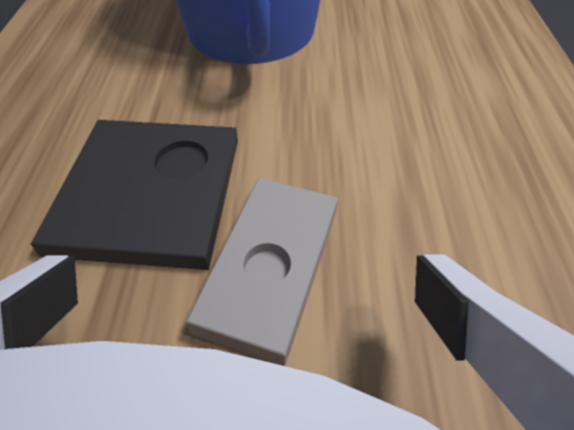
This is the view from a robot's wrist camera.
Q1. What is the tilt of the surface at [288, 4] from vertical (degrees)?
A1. 6

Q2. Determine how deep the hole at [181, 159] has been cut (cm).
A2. 0.4

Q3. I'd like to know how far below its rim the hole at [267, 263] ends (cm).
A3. 0.6

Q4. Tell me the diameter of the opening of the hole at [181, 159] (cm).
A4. 2.4

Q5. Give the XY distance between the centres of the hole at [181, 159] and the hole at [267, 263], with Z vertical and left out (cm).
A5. 6.7

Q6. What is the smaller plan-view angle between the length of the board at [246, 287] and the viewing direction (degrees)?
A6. 19

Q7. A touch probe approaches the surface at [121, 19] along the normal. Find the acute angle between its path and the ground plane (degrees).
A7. 90

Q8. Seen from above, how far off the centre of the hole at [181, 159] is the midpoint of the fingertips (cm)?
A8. 8.2

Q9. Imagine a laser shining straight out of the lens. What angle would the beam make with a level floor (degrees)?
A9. 53

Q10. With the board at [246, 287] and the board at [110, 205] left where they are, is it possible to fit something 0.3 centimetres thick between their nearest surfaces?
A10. yes

